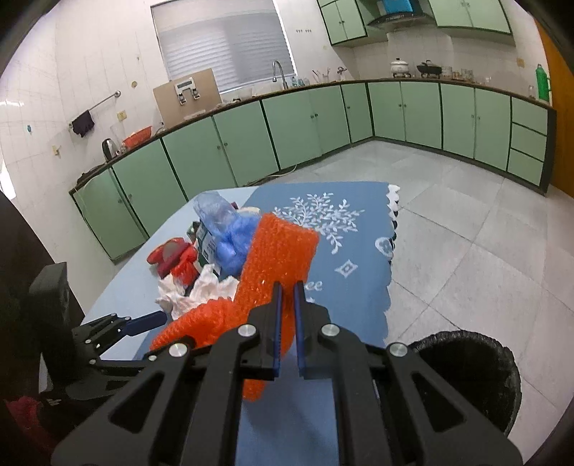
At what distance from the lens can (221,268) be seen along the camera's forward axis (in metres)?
0.315

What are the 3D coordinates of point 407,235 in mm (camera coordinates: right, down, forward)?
(607, 4, 1008)

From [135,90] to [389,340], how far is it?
2602 mm

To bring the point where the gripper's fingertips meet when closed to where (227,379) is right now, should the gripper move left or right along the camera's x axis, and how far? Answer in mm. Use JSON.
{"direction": "left", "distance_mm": 20}

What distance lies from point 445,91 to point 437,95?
0.101 metres

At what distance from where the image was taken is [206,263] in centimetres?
30.9

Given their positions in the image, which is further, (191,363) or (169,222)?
(169,222)

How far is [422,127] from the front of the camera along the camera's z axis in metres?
1.731

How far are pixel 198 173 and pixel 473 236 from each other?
1.921m

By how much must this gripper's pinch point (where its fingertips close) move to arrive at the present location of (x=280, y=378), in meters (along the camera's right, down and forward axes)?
(-0.009, 0.109, 0.059)

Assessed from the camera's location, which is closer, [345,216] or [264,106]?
[345,216]

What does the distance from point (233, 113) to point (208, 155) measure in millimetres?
394

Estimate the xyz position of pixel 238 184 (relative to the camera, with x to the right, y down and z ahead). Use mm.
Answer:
(-432, -439, 1833)

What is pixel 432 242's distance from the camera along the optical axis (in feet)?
2.995

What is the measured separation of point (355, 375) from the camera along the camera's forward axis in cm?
5.4

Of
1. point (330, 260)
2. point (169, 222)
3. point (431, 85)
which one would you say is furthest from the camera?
point (431, 85)

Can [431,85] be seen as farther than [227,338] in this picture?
Yes

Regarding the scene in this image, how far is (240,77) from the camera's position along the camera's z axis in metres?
1.834

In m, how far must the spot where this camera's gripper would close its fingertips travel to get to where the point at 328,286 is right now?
0.153

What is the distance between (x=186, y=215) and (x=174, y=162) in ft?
3.928

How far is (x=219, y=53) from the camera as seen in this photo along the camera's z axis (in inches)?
62.82

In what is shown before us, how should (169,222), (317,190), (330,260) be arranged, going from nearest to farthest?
(330,260), (317,190), (169,222)

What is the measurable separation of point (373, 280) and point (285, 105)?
6.164 feet

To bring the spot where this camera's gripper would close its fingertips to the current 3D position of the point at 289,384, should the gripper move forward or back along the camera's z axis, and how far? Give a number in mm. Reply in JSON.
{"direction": "forward", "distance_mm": 52}

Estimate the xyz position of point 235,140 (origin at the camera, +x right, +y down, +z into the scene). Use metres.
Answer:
(-0.433, -0.774, 1.648)

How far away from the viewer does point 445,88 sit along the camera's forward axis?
124.8 cm

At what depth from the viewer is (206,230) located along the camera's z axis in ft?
1.095
